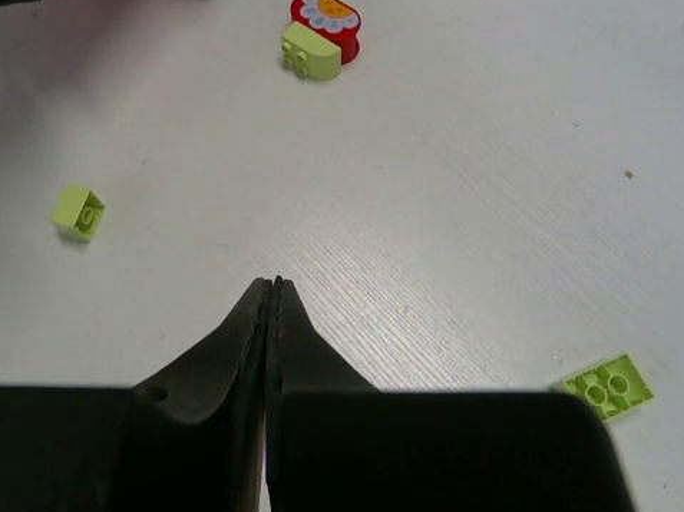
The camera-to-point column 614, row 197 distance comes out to 43 cm.
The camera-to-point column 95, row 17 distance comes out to 49 cm.
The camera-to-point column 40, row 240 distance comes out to 42 cm.
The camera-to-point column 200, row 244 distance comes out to 42 cm.
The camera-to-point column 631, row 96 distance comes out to 46 cm.
